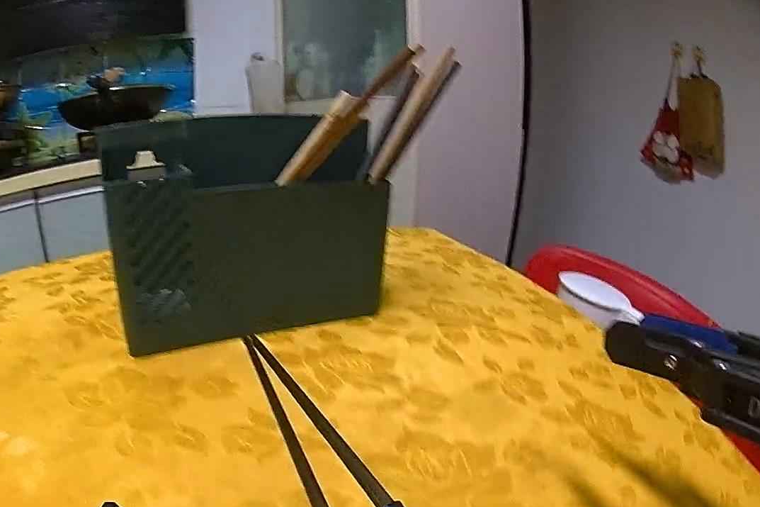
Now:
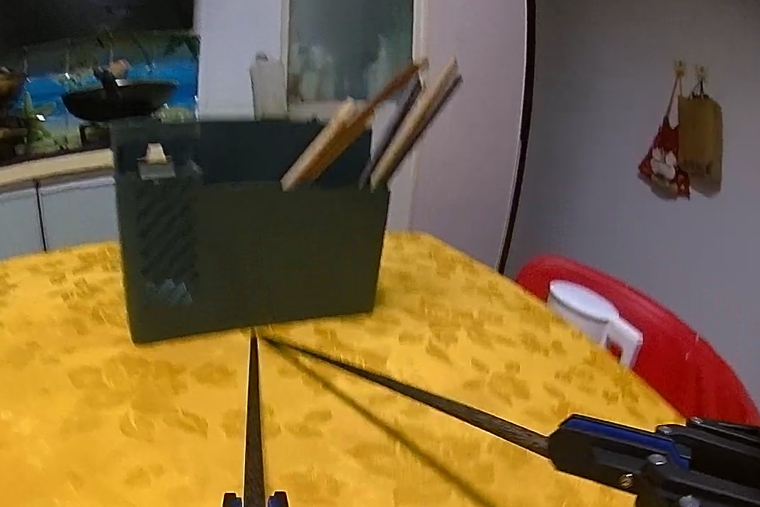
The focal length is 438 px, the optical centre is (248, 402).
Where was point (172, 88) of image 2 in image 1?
[167, 92]
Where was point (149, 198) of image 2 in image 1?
[139, 205]
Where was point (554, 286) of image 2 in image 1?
[564, 277]
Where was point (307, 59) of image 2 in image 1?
[303, 58]
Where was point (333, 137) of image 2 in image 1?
[328, 130]
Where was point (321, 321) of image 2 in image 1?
[325, 325]
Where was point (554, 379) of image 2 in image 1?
[569, 375]
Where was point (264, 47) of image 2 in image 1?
[259, 47]
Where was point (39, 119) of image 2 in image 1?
[36, 130]
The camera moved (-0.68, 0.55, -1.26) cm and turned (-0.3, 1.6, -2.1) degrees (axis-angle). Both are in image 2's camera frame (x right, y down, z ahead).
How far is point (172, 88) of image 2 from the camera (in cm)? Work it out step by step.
Same point in image 1: (167, 92)
Lens distortion: too large to triangulate
Depth by eye ≈ 94.2 cm
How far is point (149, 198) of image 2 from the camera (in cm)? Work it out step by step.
Same point in image 1: (139, 205)
Lens distortion: too large to triangulate
Depth by eye ≈ 25.7 cm
